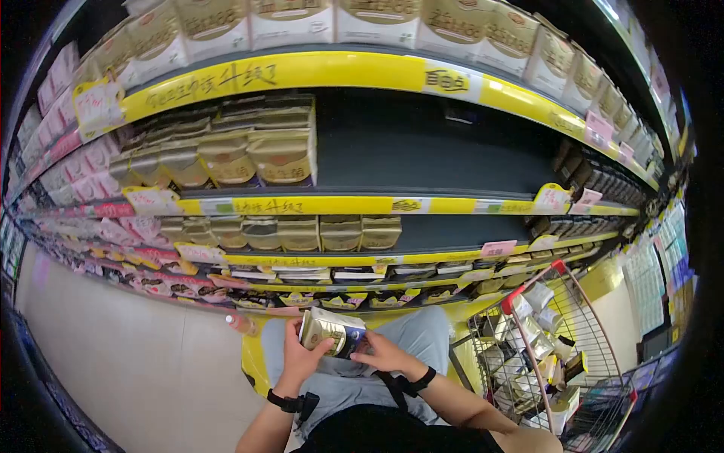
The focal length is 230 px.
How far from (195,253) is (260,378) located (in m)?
0.741

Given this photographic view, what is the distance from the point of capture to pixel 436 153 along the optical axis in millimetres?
580

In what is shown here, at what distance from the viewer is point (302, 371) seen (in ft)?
1.220

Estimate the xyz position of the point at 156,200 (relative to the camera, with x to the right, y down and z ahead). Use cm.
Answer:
(-41.2, -3.4, 36.4)

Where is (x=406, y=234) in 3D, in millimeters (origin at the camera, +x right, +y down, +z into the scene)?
(142, 45, 564)

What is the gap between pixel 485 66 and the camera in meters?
0.220

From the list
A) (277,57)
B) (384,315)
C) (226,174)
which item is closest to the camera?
(277,57)

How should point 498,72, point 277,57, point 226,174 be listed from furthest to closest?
point 226,174
point 498,72
point 277,57

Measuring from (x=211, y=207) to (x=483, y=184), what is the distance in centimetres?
67.2

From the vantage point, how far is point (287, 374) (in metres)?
0.366

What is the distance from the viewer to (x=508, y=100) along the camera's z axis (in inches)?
8.80

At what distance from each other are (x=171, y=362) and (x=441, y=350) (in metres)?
1.287

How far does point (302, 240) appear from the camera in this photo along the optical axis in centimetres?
53.2

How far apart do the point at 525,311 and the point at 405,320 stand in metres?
0.464

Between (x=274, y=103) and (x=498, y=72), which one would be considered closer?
(x=498, y=72)

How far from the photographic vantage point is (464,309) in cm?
106.1

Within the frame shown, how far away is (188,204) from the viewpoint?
0.382 metres

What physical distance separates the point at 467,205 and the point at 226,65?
0.470 m

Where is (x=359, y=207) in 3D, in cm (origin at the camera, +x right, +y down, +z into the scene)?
(1.7, -1.7, 42.5)

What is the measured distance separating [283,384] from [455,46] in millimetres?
612

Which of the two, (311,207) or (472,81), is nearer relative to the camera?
(472,81)

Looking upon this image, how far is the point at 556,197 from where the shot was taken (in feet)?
1.398

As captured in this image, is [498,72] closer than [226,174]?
Yes
